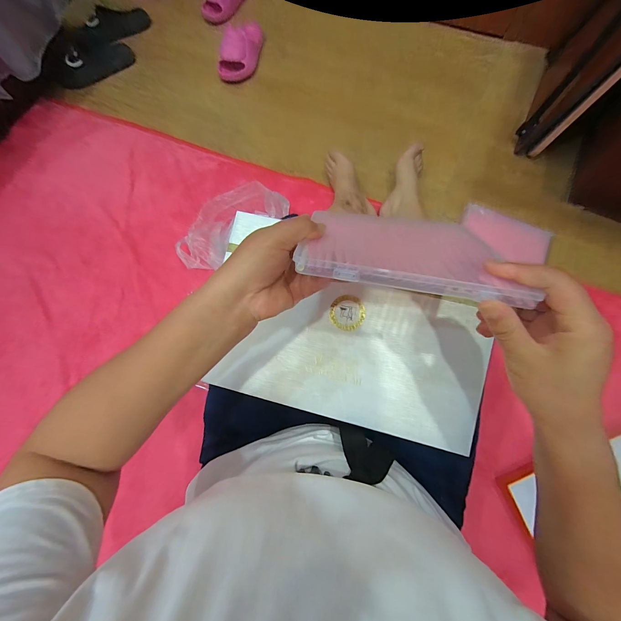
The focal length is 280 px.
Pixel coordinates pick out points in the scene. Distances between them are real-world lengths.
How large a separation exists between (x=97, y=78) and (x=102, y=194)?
22.68 inches

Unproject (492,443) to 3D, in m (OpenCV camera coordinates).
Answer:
(0.386, 0.281, 0.600)

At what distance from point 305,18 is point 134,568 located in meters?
1.551

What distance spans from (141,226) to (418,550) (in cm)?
89.4

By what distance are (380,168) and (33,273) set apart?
3.286 feet

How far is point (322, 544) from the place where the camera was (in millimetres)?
195

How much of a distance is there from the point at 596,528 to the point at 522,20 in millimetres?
1333

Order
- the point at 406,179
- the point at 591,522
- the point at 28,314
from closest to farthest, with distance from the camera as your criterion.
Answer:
the point at 591,522 < the point at 406,179 < the point at 28,314

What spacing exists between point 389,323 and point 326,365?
10.1 cm

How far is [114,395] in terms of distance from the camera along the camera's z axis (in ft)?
0.800

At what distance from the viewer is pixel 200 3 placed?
1086 millimetres

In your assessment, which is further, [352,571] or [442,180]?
[442,180]

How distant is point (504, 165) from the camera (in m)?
0.808

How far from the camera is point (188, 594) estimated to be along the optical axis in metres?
0.160

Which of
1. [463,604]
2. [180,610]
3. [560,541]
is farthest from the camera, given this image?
[560,541]

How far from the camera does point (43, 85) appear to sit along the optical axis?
3.072 feet

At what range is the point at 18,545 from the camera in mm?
177

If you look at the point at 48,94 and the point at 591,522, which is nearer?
the point at 591,522

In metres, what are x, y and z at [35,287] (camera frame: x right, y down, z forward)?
(-0.737, -0.061, 0.761)

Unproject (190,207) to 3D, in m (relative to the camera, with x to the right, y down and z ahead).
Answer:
(-0.335, -0.287, 0.791)

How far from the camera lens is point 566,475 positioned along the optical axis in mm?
226

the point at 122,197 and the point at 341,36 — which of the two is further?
the point at 341,36

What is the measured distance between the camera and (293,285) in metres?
0.276
